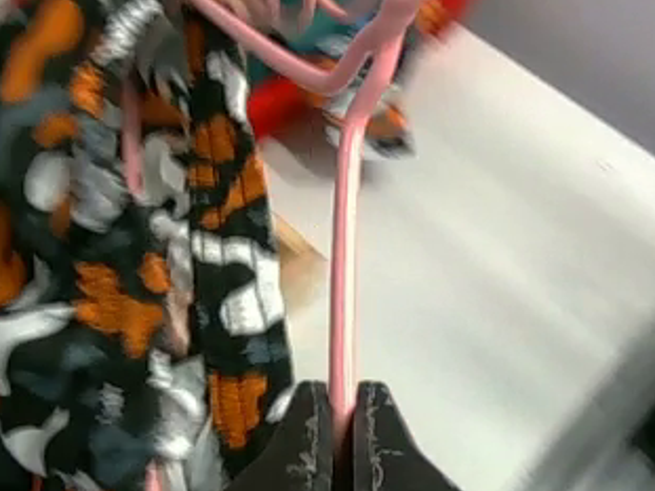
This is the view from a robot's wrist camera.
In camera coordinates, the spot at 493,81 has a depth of 0.911m.
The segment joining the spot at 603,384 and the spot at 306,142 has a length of 0.345m.
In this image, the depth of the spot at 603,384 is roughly 0.661m.
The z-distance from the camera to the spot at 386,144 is 0.724m.
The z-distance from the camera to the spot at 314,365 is 0.619m.
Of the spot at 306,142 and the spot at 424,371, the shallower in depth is the spot at 424,371.
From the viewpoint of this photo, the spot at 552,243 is 0.760m away.
